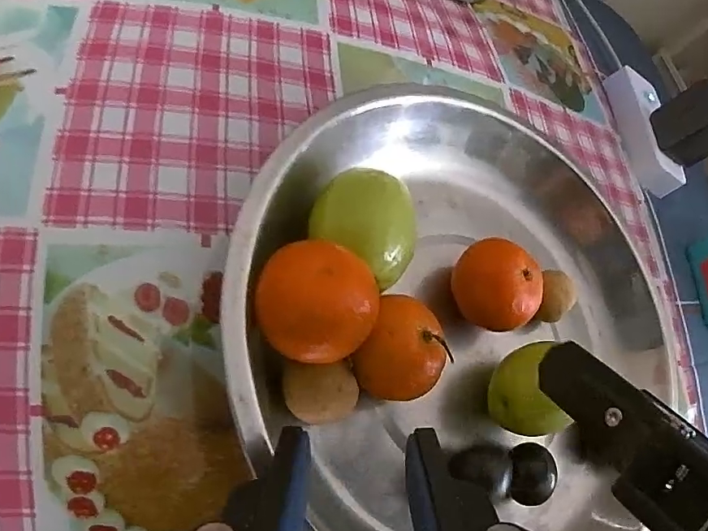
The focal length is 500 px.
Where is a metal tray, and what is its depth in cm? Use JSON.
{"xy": [481, 176], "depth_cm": 23.7}
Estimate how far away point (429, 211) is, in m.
0.22
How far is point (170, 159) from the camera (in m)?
0.17
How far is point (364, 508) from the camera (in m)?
0.17
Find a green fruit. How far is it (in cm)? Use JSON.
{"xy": [364, 209], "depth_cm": 16.5}
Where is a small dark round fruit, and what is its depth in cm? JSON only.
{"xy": [535, 473], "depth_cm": 18.3}
